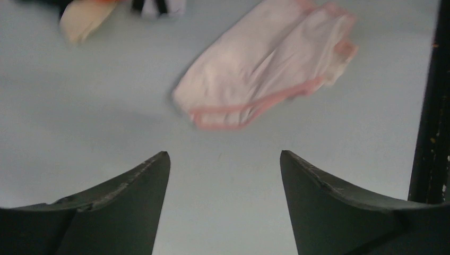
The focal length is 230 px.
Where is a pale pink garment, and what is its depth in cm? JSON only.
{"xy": [285, 51], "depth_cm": 31.6}
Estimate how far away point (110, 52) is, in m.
0.37
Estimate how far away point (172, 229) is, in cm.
33.5
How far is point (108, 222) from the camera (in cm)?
7.3
